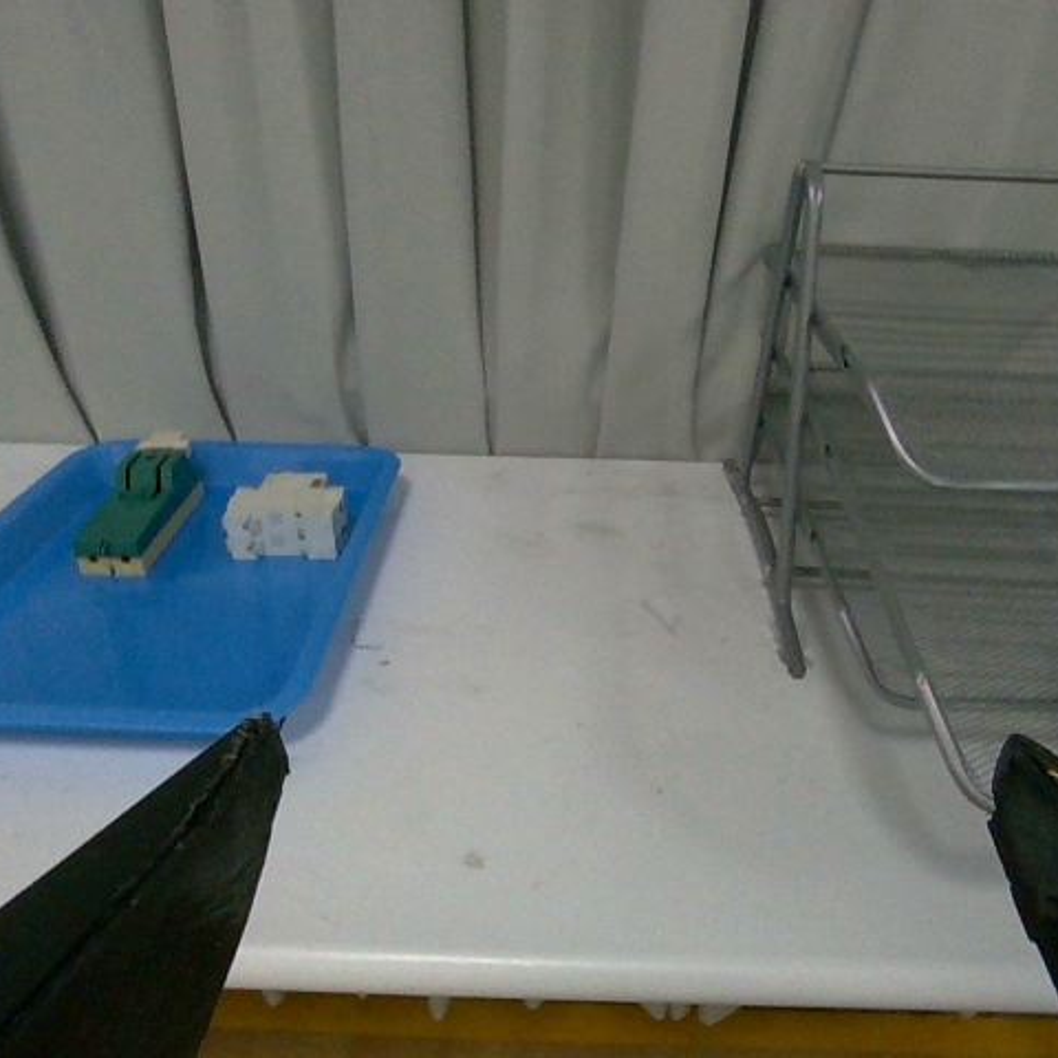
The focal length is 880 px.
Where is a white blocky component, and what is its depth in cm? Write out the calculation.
Location: (285, 519)
Edges: (223, 516), (347, 516)
Span in the image = 347 - 223 = 124 px
Real span ≈ 8.1 cm
Distance = focal length × real span / span in the image = 880 × 8.1 / 124 = 57.5 cm
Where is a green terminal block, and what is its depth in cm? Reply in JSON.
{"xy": [139, 508], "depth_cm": 60.9}
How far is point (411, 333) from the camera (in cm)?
68.1
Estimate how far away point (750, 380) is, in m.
0.710
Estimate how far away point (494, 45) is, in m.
0.572
